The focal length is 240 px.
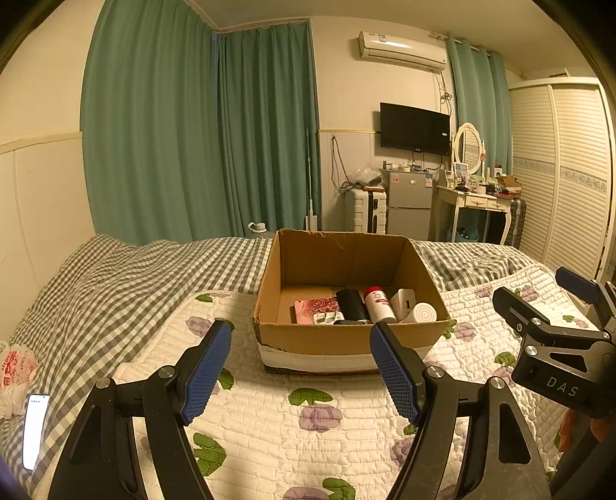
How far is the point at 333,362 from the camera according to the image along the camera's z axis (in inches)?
9.86

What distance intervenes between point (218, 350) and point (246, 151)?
2.289 metres

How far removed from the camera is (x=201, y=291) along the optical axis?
1.280 feet

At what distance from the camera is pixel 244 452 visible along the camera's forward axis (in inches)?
6.68

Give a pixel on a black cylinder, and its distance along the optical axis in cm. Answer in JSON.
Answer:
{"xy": [351, 305], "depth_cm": 36.7}

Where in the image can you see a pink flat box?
[314,307]

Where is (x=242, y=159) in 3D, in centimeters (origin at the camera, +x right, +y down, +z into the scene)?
(-53.9, -99.6, 207.9)

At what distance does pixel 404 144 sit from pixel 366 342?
216.1 cm

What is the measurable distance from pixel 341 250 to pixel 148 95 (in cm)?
138.8

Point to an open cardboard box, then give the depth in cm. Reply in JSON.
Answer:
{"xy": [346, 339], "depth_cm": 22.6}

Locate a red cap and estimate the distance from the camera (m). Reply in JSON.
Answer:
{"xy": [371, 290], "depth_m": 0.366}

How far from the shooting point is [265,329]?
222 millimetres

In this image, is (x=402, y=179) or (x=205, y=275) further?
(x=402, y=179)

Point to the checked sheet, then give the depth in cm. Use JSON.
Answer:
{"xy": [115, 284], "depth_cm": 33.5}

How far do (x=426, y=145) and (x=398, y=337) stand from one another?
7.311 feet

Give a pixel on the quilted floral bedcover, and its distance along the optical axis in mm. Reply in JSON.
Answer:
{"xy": [292, 415], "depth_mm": 227}

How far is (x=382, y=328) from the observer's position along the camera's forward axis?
10.4 centimetres

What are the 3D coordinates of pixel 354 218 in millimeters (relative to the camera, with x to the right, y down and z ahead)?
(429, -353, 1793)

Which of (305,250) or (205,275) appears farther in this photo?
(205,275)

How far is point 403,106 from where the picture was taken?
1.652 m

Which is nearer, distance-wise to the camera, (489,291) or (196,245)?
(489,291)

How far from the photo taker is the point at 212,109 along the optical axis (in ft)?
5.654

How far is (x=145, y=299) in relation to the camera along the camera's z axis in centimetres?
32.2
